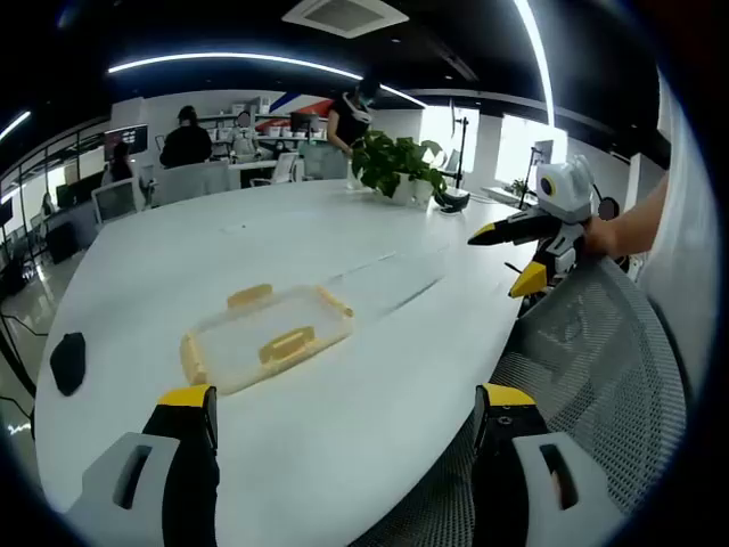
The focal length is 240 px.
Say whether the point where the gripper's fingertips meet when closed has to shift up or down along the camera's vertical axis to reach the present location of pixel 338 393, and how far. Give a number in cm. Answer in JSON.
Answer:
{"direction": "down", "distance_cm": 5.7}

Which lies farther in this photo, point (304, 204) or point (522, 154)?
point (522, 154)

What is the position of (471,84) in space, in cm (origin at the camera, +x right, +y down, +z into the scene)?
(247.1, -419.8, 361.3)

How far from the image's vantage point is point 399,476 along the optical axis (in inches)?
5.25

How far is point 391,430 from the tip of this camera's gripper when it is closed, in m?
0.096

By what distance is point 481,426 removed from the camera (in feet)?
0.248

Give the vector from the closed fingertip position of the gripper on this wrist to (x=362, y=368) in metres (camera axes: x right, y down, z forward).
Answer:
(0.007, 0.043, 0.106)

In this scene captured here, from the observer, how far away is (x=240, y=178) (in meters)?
2.706

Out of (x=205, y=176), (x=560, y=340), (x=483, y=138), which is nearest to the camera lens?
(x=560, y=340)

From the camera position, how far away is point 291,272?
38.0 cm

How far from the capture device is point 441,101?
14.974ft

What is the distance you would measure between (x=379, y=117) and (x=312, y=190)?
6.344 metres

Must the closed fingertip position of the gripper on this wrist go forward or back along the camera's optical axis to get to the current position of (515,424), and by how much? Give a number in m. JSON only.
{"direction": "back", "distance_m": 0.060}

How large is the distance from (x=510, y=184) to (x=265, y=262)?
555.0cm

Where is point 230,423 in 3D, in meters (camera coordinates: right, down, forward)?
(-0.108, 0.125, 0.155)

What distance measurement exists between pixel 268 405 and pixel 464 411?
0.180 metres

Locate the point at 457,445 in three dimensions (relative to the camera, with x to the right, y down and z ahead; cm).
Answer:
(8.4, 14.4, 15.6)

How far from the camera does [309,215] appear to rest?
66.6 centimetres

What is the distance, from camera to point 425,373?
228 mm

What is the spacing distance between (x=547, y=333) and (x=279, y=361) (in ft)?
1.120

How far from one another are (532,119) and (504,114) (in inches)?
27.63

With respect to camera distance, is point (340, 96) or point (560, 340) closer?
point (560, 340)

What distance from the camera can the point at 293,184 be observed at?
118.0 cm

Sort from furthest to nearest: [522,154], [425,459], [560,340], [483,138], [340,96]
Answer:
[483,138] → [522,154] → [340,96] → [560,340] → [425,459]

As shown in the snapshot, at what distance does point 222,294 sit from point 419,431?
30.2 cm

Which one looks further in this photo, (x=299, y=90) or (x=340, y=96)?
(x=299, y=90)

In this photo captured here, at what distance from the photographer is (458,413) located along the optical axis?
0.608 feet
